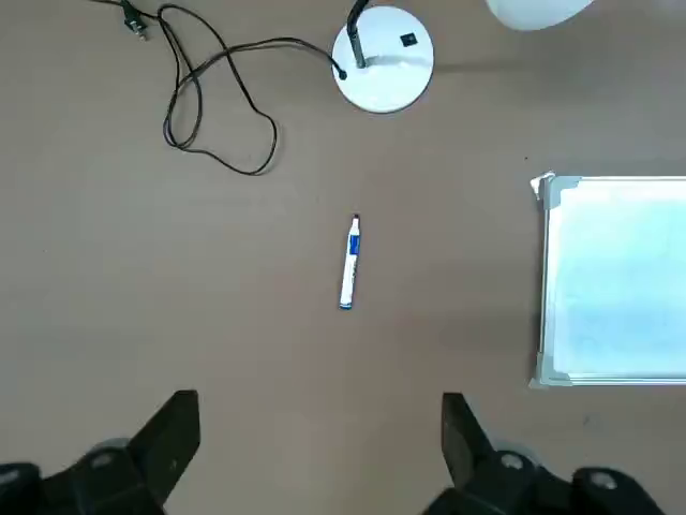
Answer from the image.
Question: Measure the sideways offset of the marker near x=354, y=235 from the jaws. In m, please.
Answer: 0.014 m to the right

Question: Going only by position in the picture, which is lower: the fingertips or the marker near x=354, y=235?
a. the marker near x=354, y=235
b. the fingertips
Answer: b

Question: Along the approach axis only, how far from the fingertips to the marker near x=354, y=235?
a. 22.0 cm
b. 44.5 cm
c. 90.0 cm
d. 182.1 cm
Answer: b

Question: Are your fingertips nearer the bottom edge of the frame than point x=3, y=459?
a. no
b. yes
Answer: a

